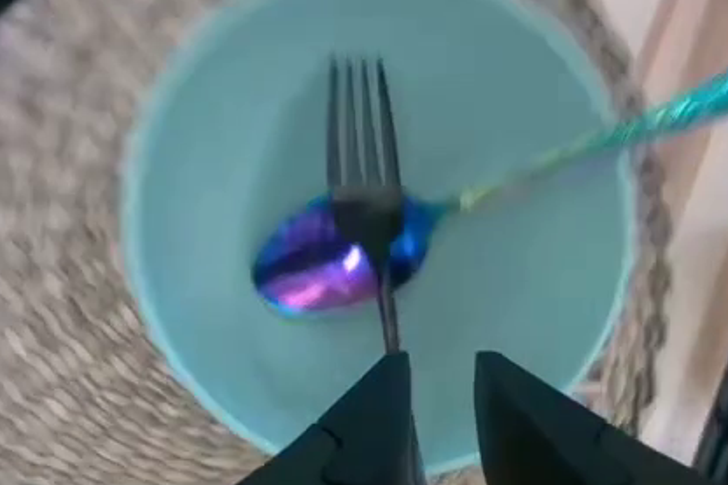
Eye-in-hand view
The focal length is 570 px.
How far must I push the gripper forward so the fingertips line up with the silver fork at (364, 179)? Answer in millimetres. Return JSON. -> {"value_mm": 105}
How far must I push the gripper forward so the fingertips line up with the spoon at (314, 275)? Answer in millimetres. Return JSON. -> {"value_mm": 101}
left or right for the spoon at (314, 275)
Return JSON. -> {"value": "left"}
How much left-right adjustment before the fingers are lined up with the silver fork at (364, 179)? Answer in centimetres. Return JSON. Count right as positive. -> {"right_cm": -2.1}
